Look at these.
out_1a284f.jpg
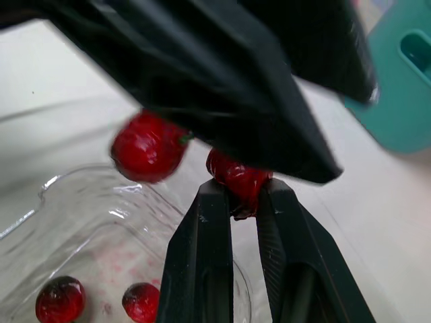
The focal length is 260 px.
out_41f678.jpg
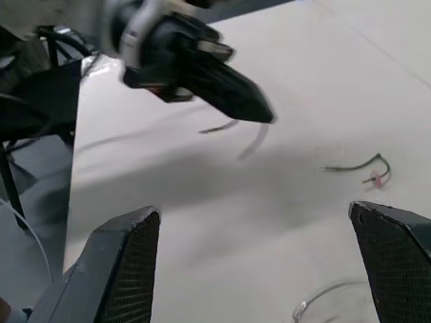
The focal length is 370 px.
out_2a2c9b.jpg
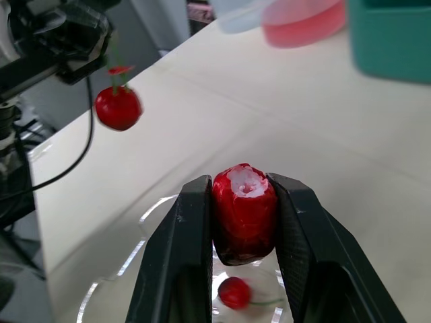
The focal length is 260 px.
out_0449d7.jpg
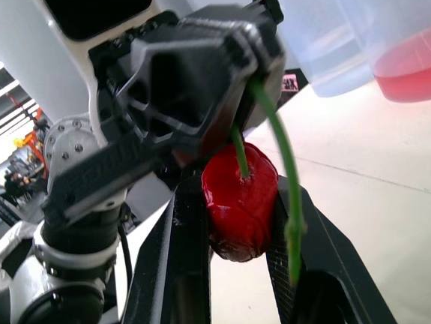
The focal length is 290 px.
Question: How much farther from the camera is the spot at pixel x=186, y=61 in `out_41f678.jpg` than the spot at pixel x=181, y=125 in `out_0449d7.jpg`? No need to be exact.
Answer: 193 millimetres

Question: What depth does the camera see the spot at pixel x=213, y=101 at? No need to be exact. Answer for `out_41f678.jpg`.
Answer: about 273 millimetres

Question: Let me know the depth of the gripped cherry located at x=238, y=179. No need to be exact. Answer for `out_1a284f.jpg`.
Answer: about 81 millimetres

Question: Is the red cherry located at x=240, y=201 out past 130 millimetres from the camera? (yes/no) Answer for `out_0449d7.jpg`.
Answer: no

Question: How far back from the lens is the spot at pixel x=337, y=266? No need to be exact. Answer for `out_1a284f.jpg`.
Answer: about 60 millimetres

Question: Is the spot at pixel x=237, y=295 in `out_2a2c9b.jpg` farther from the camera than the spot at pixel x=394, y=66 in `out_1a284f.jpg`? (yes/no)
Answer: no

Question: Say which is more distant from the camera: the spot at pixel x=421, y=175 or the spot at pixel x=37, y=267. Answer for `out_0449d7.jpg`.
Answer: the spot at pixel x=421, y=175

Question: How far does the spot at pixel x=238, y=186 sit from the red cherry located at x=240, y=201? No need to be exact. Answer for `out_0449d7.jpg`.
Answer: about 4 millimetres

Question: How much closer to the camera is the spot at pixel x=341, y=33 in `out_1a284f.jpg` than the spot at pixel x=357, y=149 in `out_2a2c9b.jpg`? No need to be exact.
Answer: 229 millimetres

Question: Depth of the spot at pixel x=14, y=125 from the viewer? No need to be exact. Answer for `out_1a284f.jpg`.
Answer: about 242 millimetres

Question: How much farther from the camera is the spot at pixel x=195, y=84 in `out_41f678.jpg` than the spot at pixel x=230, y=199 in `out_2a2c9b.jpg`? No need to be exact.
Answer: 196 millimetres

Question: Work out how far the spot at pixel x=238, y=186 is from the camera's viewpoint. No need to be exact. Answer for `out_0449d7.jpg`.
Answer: about 70 millimetres

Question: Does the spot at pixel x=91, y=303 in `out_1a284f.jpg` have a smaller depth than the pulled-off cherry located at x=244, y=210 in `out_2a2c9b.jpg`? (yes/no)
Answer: no

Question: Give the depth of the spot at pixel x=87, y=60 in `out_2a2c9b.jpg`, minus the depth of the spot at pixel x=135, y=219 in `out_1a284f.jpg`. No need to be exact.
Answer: -70 millimetres

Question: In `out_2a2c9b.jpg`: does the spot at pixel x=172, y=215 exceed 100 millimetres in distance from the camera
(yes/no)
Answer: no

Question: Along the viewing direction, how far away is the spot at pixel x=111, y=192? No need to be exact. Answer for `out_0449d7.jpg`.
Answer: about 100 millimetres

